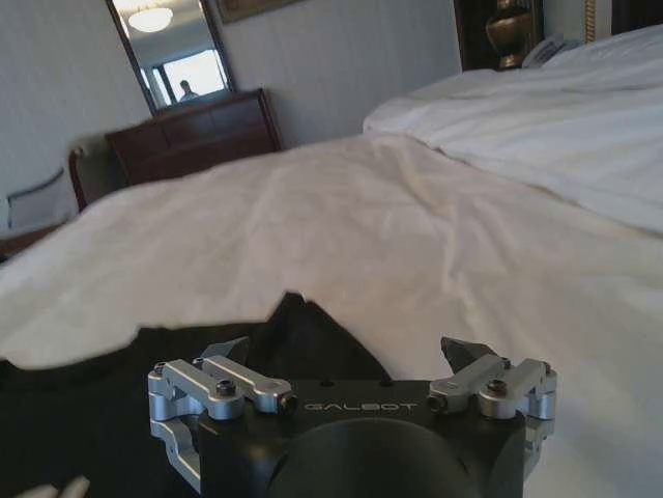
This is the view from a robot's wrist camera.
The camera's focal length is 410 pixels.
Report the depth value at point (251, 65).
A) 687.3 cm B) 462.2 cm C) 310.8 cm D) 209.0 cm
C

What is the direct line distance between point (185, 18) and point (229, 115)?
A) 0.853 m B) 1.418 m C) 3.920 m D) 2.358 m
A

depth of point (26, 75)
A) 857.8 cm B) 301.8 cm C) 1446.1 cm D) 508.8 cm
B

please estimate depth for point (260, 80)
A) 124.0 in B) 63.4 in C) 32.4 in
A

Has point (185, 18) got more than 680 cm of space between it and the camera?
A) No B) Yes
A

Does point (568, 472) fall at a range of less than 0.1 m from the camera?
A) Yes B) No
B

